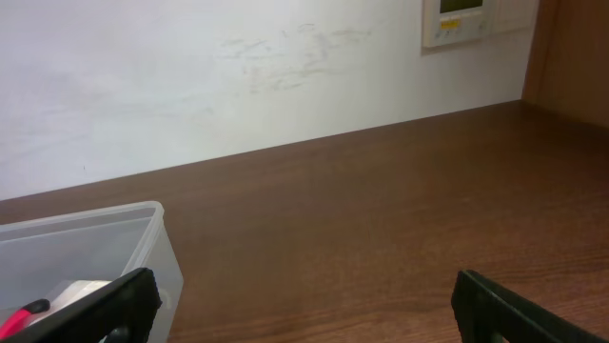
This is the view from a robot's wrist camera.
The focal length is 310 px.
Compared with the fingertips, the container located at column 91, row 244 sits off to the side by 21.3 cm to the left.
The distance from the camera to the container comes out to 30.9 cm.
